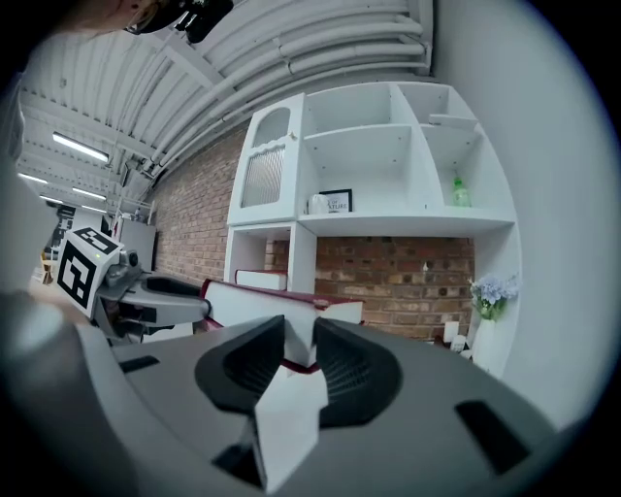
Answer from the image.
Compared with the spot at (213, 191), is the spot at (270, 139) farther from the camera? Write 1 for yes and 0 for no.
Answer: 0
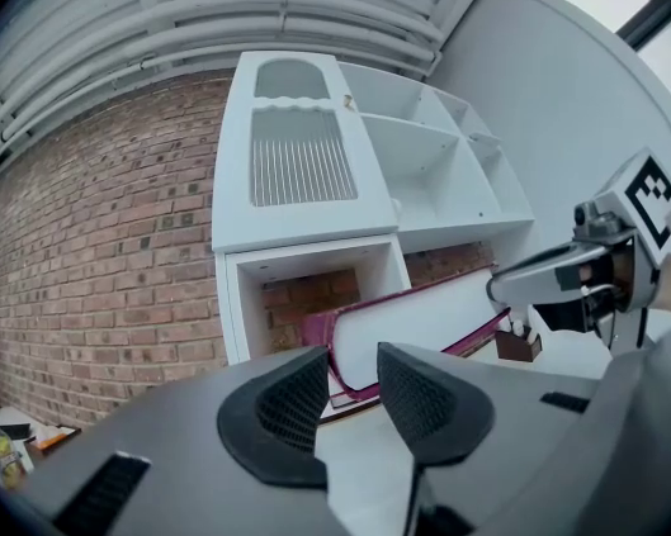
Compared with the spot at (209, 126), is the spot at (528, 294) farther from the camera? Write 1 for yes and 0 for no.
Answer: 0
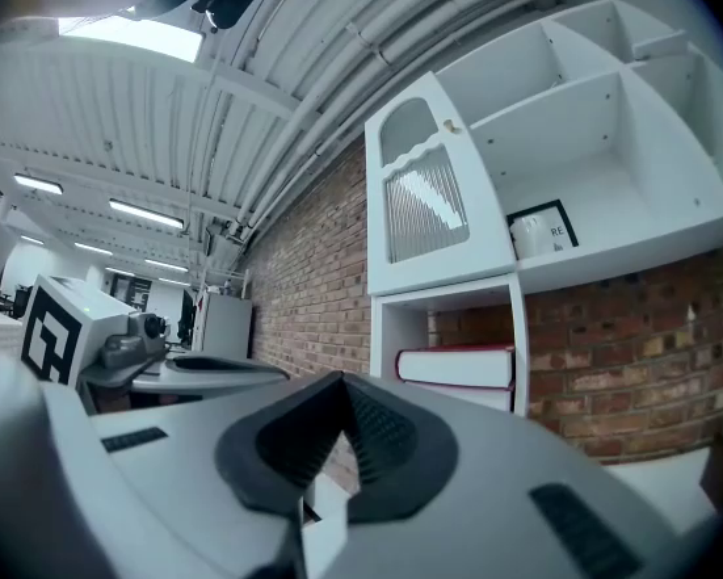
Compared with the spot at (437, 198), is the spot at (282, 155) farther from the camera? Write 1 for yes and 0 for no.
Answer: 1
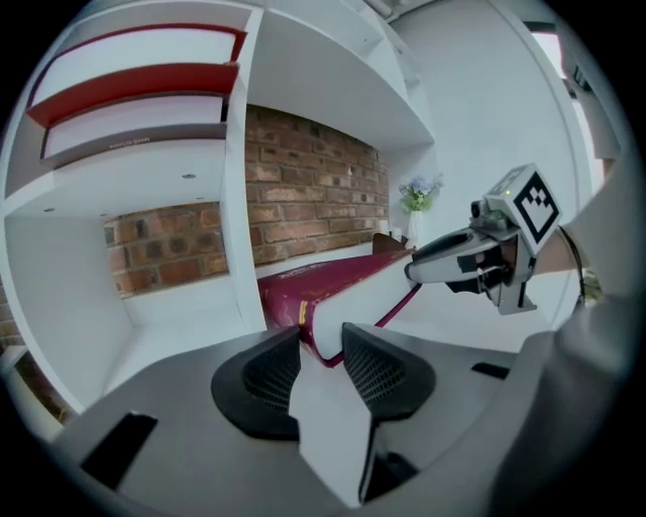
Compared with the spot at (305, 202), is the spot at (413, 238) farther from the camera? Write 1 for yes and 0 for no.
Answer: 1
